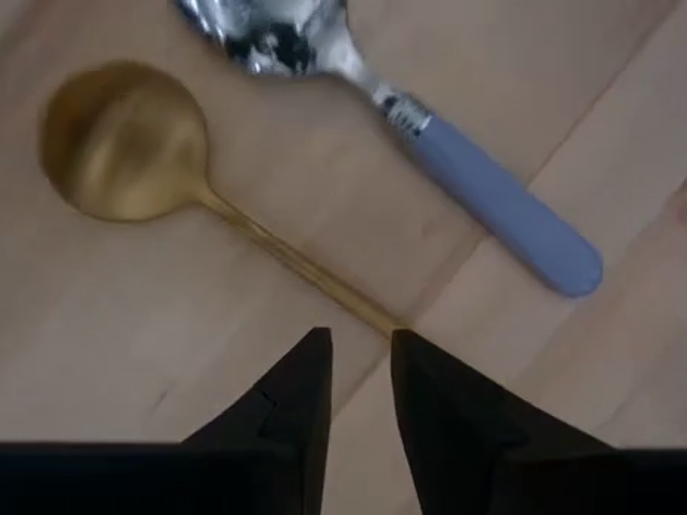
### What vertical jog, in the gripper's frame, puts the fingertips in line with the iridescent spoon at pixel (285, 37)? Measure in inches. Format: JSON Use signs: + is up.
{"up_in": 2.8}

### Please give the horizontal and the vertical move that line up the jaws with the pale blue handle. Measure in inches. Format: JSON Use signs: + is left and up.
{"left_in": -2.2, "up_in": 0.7}

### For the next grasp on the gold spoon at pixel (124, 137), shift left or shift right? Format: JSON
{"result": "left"}

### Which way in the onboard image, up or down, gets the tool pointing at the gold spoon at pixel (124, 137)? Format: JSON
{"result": "up"}

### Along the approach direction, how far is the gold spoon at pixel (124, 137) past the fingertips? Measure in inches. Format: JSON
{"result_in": 0.9}

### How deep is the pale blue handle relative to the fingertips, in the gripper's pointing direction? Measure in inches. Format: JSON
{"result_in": 2.1}

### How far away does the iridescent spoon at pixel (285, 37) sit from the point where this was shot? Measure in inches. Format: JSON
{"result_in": 4.8}

